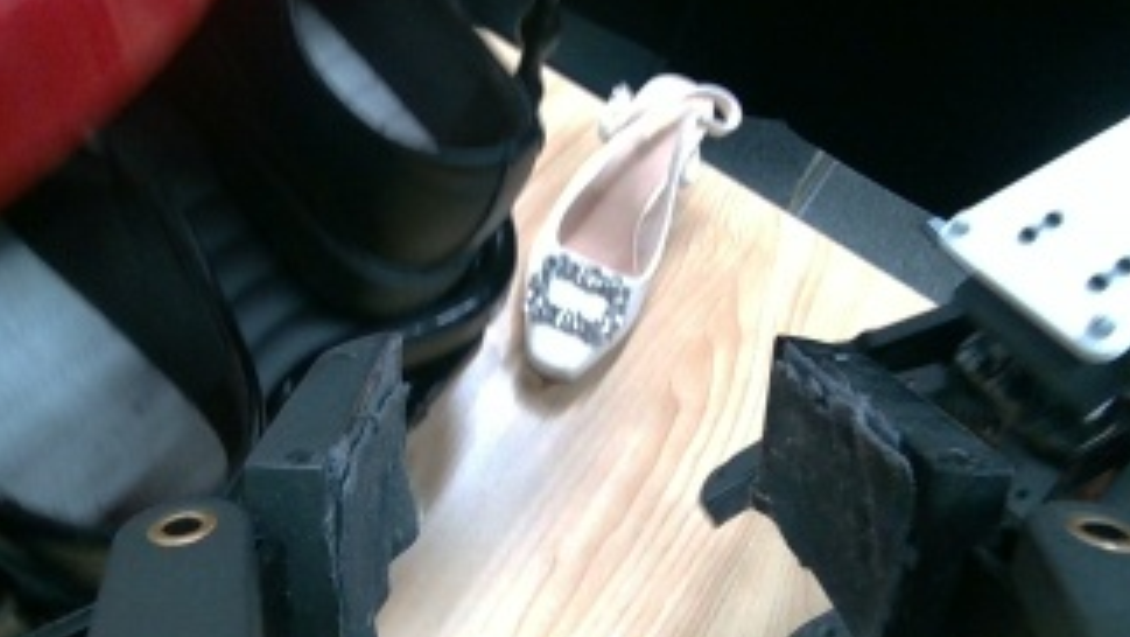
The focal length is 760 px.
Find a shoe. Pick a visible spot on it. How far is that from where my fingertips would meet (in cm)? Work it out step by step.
Where the fingertips would meet: pixel (578, 395), depth ≈ 11.2 cm
Shoe: pixel (599, 243), depth ≈ 48.4 cm
Forward = object depth − fingertip depth = 48.4 − 11.2 = 37.2 cm
Right of the fingertips ≈ 4.7 cm
Down from the fingertips ≈ -9.0 cm
Straight-line distance = √(forward² + right² + down²) = √(37.2² + 4.7² + (-9.0)²) = 38.6 cm
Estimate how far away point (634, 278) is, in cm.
44.0
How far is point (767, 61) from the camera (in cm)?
125.9
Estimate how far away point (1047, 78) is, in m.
1.076
